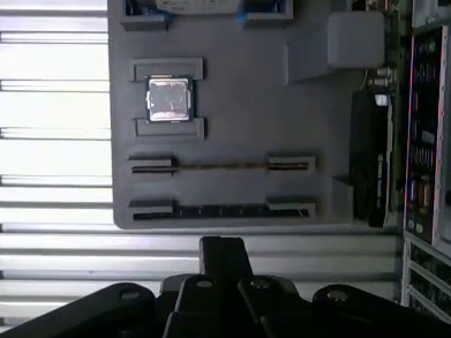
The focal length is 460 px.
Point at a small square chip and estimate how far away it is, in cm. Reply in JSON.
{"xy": [167, 92], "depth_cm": 35.4}
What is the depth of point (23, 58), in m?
0.372
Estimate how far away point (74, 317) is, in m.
0.102
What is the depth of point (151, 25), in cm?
34.2
